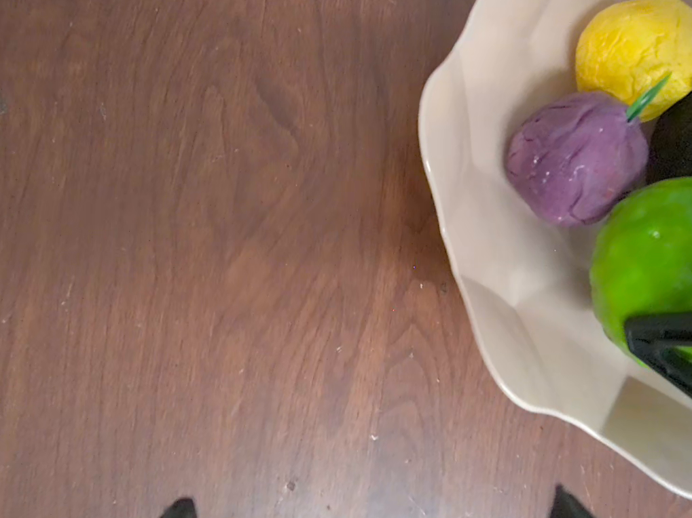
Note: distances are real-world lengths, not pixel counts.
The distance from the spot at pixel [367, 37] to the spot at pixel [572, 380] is 7.4 inches.
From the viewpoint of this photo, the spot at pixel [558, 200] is 8.0 inches away.
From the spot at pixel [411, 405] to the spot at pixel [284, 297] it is 3.2 inches.
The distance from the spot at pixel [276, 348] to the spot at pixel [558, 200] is 5.8 inches.
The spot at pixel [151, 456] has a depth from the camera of 8.5 inches.
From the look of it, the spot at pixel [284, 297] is 9.0 inches from the camera.
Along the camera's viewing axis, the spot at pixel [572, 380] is 7.8 inches out.
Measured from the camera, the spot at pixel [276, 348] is 8.9 inches away.
